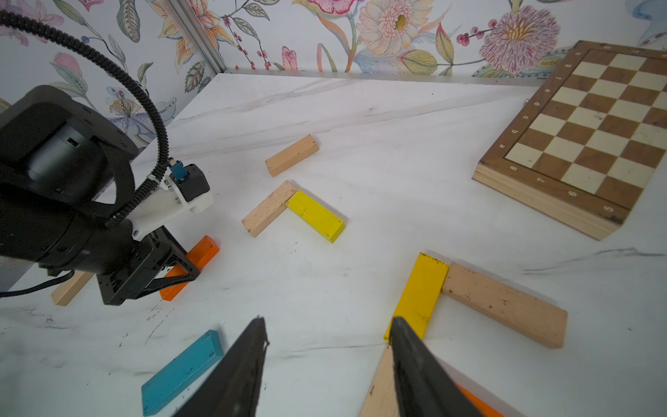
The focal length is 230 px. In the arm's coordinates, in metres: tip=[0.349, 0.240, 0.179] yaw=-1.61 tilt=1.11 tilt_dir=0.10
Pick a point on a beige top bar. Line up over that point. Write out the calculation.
Beige top bar: at (505, 305)
Spot straight below the gripper: (373, 361)
Offset right in the image ≈ 0.122 m
Offset up in the image ≈ 0.037 m
Image right, in the arm's axes = (cos(yaw), sin(yaw)) = (cos(-1.61), sin(-1.61)) = (-0.039, -0.999)
Image up, in the arm's axes = (-sin(yaw), cos(yaw)) = (0.999, -0.039)
Move = offset right × image right + offset up × image up = 0.122 × (-0.039, -0.999) + 0.037 × (0.999, -0.039) = (0.032, -0.123) m
New position = tip + move = (0.349, 0.240) + (0.032, -0.123) = (0.381, 0.117) m
Distance to move = √(0.032² + (-0.123)²) = 0.127 m
Lined up already (within 0.02 m)? 0.127 ≥ 0.02, so no
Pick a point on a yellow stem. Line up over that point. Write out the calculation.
Yellow stem: at (420, 294)
Spot straight below the gripper: (373, 361)
Offset right in the image ≈ 0.053 m
Offset up in the image ≈ 0.051 m
Image right, in the arm's axes = (cos(yaw), sin(yaw)) = (cos(-1.61), sin(-1.61)) = (-0.039, -0.999)
Image up, in the arm's axes = (-sin(yaw), cos(yaw)) = (0.999, -0.039)
Move = offset right × image right + offset up × image up = 0.053 × (-0.039, -0.999) + 0.051 × (0.999, -0.039) = (0.049, -0.055) m
New position = tip + move = (0.349, 0.240) + (0.049, -0.055) = (0.398, 0.185) m
Distance to move = √(0.049² + (-0.055)²) = 0.074 m
Lined up already (within 0.02 m)? 0.074 ≥ 0.02, so no
